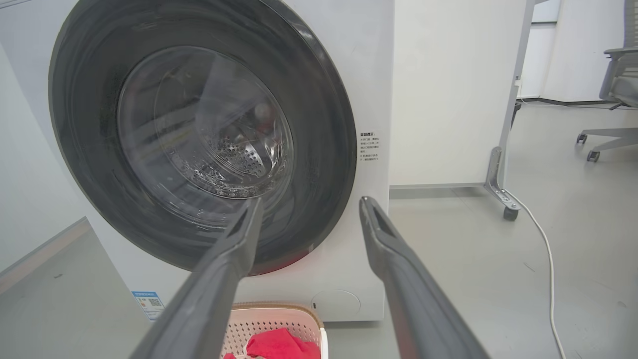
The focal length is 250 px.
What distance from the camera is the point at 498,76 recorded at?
2.847 ft

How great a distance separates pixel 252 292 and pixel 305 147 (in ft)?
1.171

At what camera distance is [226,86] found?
389 mm

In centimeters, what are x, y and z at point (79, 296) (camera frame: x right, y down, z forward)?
(-85.2, 34.4, 83.7)

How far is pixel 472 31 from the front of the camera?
807mm

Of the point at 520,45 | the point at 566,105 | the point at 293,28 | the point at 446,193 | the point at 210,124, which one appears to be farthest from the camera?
the point at 566,105

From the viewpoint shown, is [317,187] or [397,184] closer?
[317,187]

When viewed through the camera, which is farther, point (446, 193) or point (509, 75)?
point (446, 193)

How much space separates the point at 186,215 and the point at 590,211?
1.393 m

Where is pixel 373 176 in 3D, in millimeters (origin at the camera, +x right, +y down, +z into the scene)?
(91, -40, 425)

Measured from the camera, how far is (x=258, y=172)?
0.474m

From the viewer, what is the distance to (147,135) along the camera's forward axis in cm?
43.1

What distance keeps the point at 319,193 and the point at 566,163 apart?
5.657 feet

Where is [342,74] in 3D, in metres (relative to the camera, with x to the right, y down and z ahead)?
(0.031, -0.181, 0.355)

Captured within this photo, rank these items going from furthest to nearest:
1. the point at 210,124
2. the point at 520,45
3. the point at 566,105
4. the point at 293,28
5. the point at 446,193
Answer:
1. the point at 566,105
2. the point at 446,193
3. the point at 520,45
4. the point at 210,124
5. the point at 293,28

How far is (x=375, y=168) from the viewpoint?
0.418 m

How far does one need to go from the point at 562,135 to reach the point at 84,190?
273.4 cm

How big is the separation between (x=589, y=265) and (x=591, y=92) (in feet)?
9.715

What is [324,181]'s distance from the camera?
403 mm

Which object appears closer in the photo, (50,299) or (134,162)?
(134,162)

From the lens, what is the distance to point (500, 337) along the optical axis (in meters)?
0.541

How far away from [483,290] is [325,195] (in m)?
0.561

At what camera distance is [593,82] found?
2.379 m
